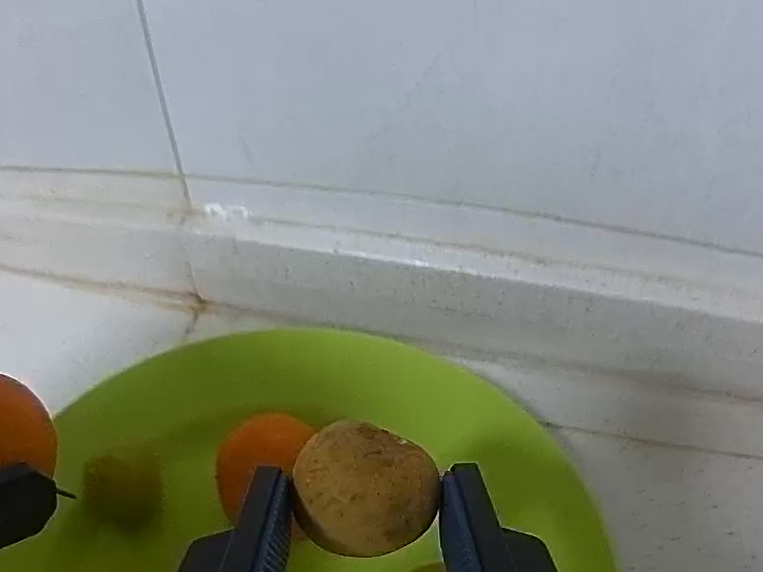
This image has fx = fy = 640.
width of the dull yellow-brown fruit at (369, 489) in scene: 2.6 centimeters.
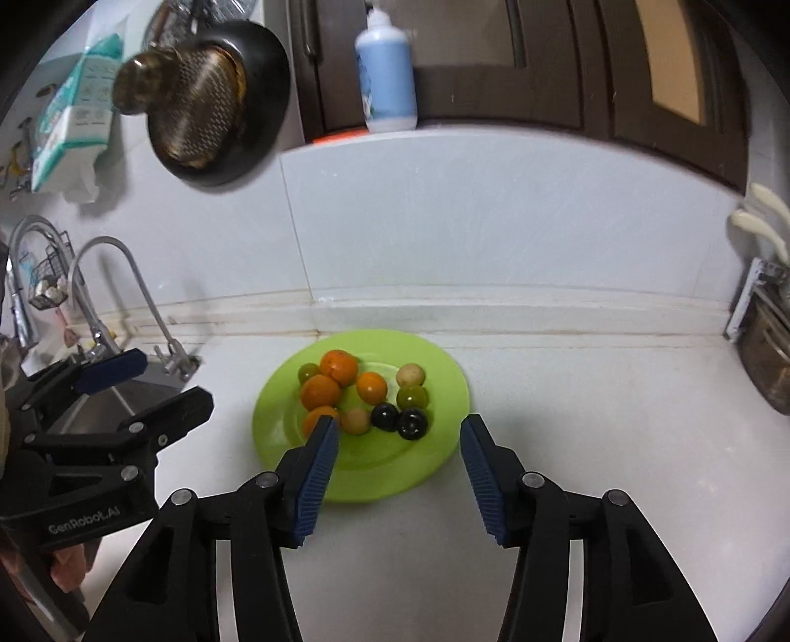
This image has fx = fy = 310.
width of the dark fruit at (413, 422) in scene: 2.7 centimeters.
